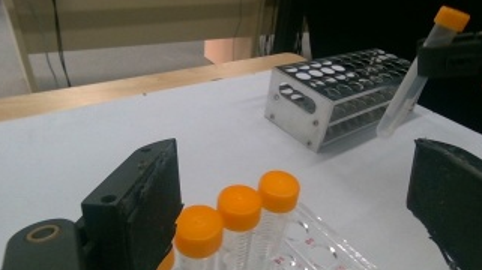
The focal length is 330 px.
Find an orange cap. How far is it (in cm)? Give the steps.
Pixel: (200, 224)
Edge pixels: (198, 206), (198, 257)
Apparent span = 257 − 206 = 51 px
Actual span ≈ 2.1 cm
Depth = focal length × actual span / apparent span = 330 × 2.1 / 51 = 13.6 cm
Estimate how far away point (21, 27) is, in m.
1.266
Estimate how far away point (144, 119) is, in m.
0.415
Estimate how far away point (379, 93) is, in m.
0.439
